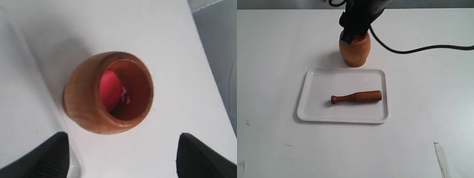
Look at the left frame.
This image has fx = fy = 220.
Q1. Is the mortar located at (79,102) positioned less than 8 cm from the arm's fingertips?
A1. No

